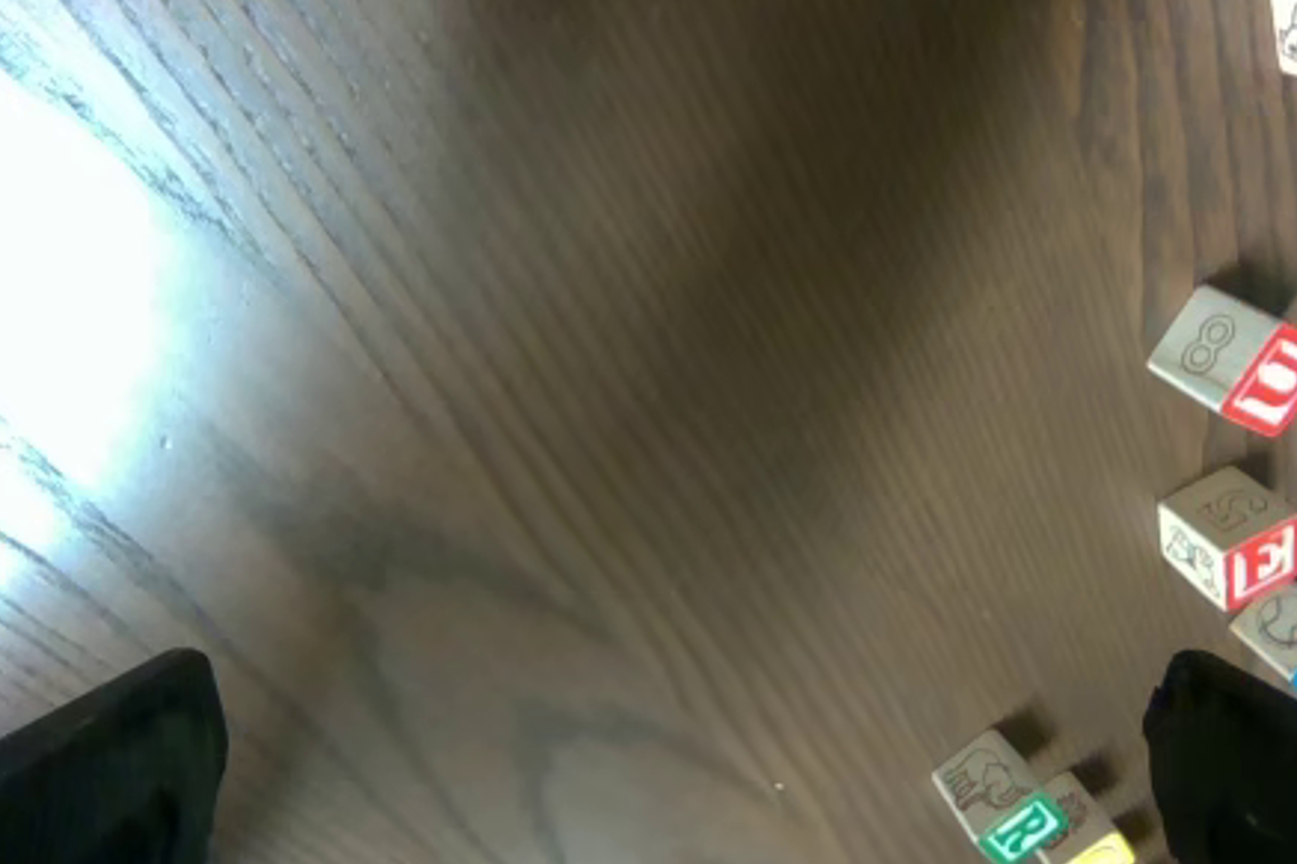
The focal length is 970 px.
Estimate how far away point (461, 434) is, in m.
0.240
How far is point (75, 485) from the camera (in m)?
0.217
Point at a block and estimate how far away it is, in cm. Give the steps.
Position in the image: (1236, 354)
Edge pixels: (1211, 409), (1269, 316)
Size in pixels = √((1269 − 1211)² + (409 − 316)²) = 110 px
Real size ≈ 3.0 cm
Distance = focal length × real size / size in pixels = 970 × 3.0 / 110 = 26.5 cm
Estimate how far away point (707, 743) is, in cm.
31.8
